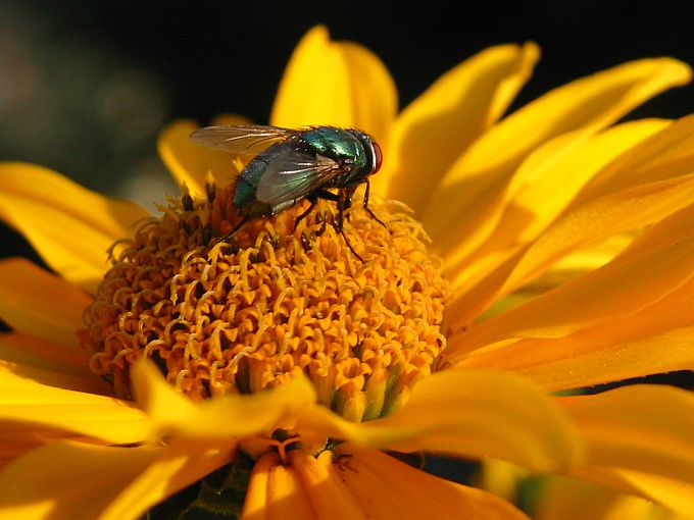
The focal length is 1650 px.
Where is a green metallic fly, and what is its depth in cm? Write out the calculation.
Pixel: (296, 167)
Edge pixels: (190, 139), (376, 171)
Apparent size = sqrt((376 - 190)**2 + (171 - 139)**2) = 189 px
True size ~ 1.1 cm
Distance from the camera = focal length * true size / apparent size = 1650 * 1.1 / 189 = 9.6 cm
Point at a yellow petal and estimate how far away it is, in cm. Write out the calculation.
Pixel: (466, 421)
Edge pixels: (301, 417), (568, 423)
Apparent size = sqrt((568 - 301)**2 + (423 - 417)**2) = 267 px
True size ~ 1.2 cm
Distance from the camera = focal length * true size / apparent size = 1650 * 1.2 / 267 = 7.4 cm
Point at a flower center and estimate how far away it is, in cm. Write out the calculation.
Pixel: (273, 304)
Edge pixels: (95, 301), (441, 307)
Apparent size = sqrt((441 - 95)**2 + (307 - 301)**2) = 346 px
True size ~ 2.0 cm
Distance from the camera = focal length * true size / apparent size = 1650 * 2.0 / 346 = 9.5 cm
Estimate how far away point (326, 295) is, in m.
0.09
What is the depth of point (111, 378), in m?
0.10
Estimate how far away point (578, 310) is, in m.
0.09
